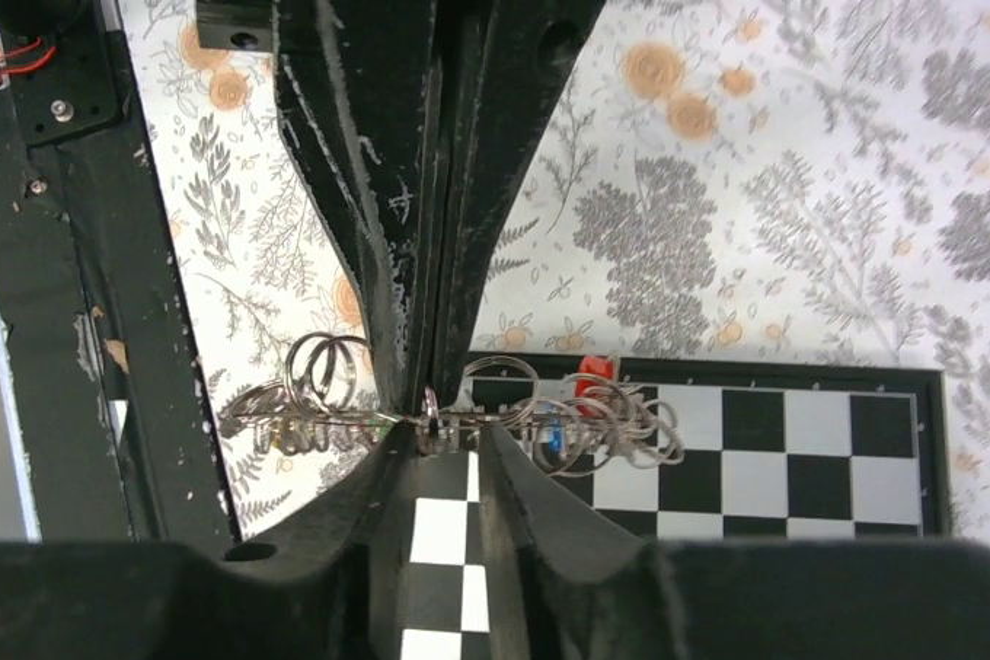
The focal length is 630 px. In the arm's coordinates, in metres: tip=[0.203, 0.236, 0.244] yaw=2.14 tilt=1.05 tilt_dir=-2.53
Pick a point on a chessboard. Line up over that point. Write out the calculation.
Chessboard: at (788, 466)
Going straight down, the gripper lands at: (477, 452)
Offset right in the picture ≈ 0.175 m
Offset up in the picture ≈ -0.010 m
Picture right, in the arm's axes = (cos(yaw), sin(yaw)) = (cos(2.14), sin(2.14)) = (-0.539, 0.842)
Picture up, in the arm's axes = (-sin(yaw), cos(yaw)) = (-0.842, -0.539)
Move = offset right · picture right + offset up · picture up = 0.175 · (-0.539, 0.842) + (-0.010) · (-0.842, -0.539) = (-0.086, 0.153) m
Target = tip + move = (0.203, 0.236) + (-0.086, 0.153) = (0.117, 0.389) m
Distance to move = √((-0.086)² + 0.153²) = 0.176 m
Lined up before the move (within 0.02 m)? 0.176 ≥ 0.02, so no
